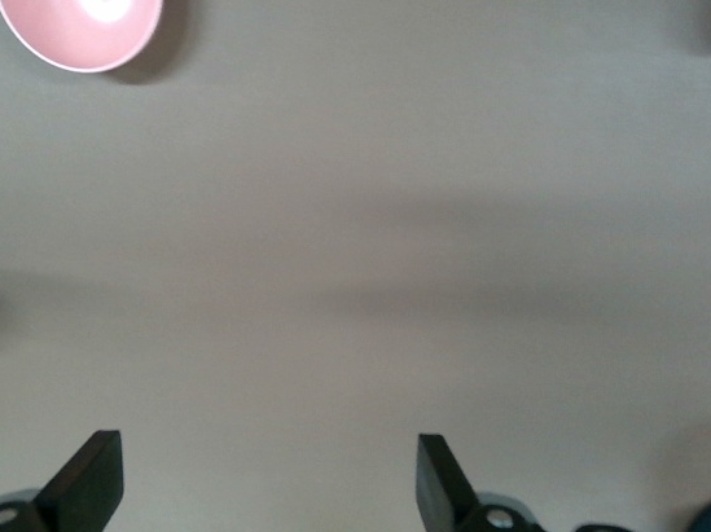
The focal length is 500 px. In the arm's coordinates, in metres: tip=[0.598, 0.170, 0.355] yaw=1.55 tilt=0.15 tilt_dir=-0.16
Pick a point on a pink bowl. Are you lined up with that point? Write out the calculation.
Pink bowl: pixel (80, 8)
Where the gripper would land: (300, 228)
Offset right in the picture ≈ -0.191 m
Offset up in the picture ≈ 0.203 m
Picture right, in the arm's axes = (cos(yaw), sin(yaw)) = (cos(1.55), sin(1.55)) = (0.021, 1.000)
Picture up, in the arm's axes = (-sin(yaw), cos(yaw)) = (-1.000, 0.021)
Move = offset right × picture right + offset up × picture up = -0.191 × (0.021, 1.000) + 0.203 × (-1.000, 0.021) = (-0.207, -0.187) m
Target = tip + move = (0.598, 0.170) + (-0.207, -0.187) = (0.391, -0.017) m
Distance to move = √((-0.207)² + (-0.187)²) = 0.279 m
Lined up (within 0.02 m)? 0.279 ≥ 0.02, so no
